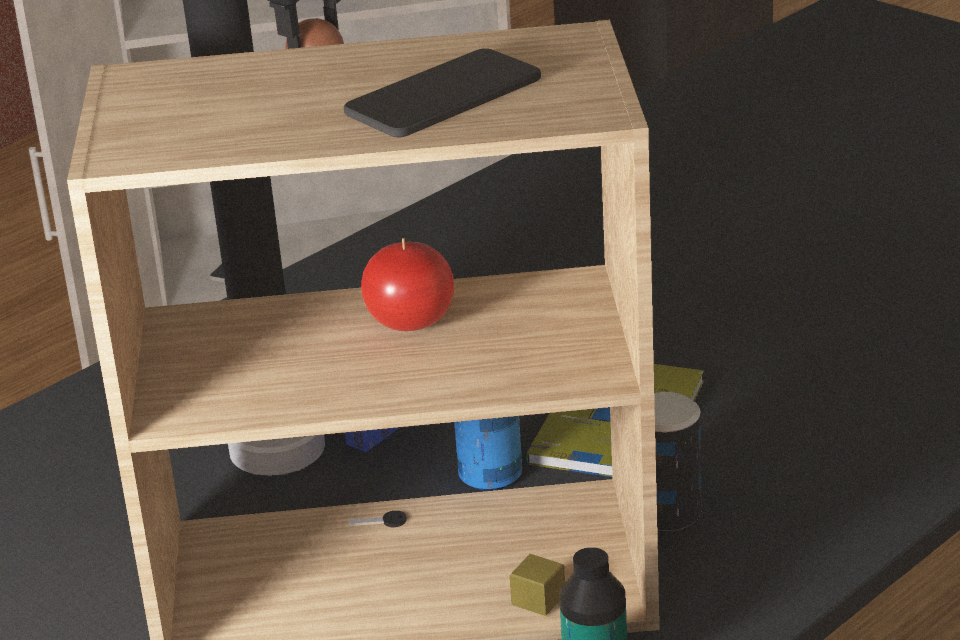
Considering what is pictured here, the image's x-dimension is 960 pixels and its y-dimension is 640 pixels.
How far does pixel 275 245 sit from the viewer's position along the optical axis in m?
2.004

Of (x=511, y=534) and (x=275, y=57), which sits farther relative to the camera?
(x=511, y=534)

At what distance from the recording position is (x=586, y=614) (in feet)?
5.713

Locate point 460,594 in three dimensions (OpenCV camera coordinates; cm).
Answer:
(-1.8, 25.2, 189.6)

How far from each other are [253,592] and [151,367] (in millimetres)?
250

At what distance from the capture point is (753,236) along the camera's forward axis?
2480 mm

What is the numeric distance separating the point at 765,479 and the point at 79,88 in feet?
5.309

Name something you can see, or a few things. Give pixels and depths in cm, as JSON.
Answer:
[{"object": "block", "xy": [537, 584], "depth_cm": 184.6}, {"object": "can", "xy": [677, 461], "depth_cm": 193.4}]

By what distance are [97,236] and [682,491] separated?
629 mm

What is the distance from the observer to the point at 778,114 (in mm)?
2771

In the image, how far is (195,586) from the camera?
1931 millimetres

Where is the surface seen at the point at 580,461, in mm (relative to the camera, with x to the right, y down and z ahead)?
(101, 142, 2067)

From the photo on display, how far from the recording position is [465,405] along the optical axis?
1724 millimetres

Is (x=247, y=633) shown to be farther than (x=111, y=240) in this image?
Yes

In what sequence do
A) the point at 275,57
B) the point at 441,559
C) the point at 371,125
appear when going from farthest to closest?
1. the point at 441,559
2. the point at 275,57
3. the point at 371,125

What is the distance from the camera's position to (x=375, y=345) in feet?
5.964

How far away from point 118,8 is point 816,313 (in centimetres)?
153.6

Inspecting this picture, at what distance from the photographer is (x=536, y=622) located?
6.083ft
